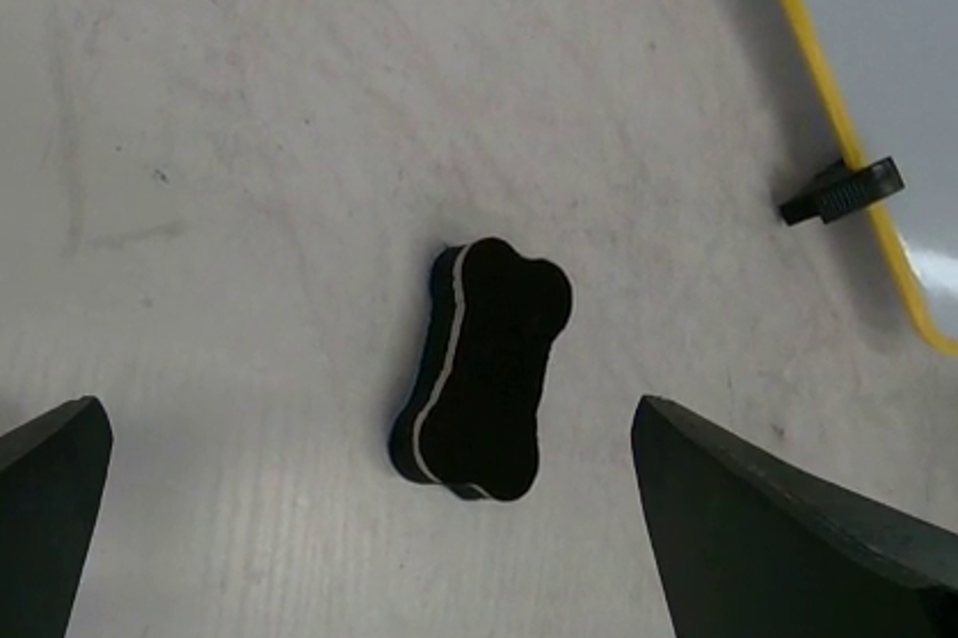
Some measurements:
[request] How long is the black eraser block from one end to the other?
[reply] Roughly 0.069m at its longest.
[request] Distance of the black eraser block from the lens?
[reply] It's 0.240m away.
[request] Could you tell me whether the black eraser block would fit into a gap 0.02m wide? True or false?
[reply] False.
